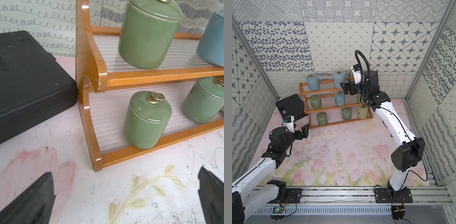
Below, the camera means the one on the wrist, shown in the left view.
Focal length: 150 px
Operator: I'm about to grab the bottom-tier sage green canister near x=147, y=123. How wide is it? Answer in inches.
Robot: about 2.8 in
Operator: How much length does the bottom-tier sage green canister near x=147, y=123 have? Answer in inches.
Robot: about 3.9 in
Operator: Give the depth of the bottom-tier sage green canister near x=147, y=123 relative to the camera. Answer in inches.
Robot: about 9.4 in
